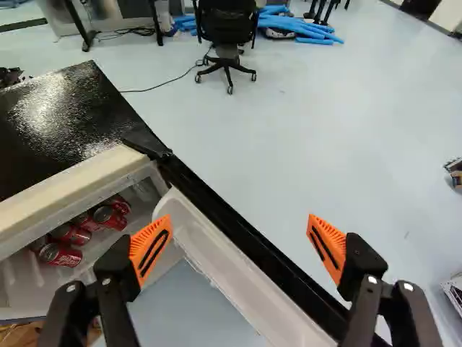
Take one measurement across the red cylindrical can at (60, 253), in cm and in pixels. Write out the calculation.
Real size ≈ 5.5 cm
Endpoints: (59, 265), (61, 245)
Size in pixels = √((61 − 59)² + (265 − 245)²) = 20 px
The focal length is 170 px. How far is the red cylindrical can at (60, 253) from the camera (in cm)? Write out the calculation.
Distance = focal length × real size / size in pixels = 170 × 5.5 / 20 = 46.8 cm
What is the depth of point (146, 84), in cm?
174.5
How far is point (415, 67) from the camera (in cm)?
249.1
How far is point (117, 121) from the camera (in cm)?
33.5
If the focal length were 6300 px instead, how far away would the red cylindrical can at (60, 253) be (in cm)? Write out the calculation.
Distance = focal length × real size / size in pixels = 6300 × 5.5 / 20 = 1732.5 cm
